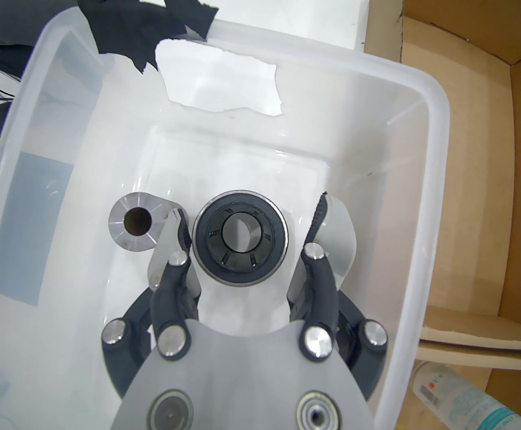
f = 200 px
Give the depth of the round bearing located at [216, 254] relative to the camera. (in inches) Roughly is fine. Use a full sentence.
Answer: The z-distance from the camera to the round bearing located at [216, 254] is 4 in.
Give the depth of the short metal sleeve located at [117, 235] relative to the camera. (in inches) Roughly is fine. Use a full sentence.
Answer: The z-distance from the camera to the short metal sleeve located at [117, 235] is 5 in.
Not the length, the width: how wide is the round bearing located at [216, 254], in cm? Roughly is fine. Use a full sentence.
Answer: The width across the round bearing located at [216, 254] works out to 5 cm.
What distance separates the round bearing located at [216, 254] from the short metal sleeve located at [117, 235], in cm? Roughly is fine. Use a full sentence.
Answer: A string stretched from the round bearing located at [216, 254] to the short metal sleeve located at [117, 235] would measure 7 cm.
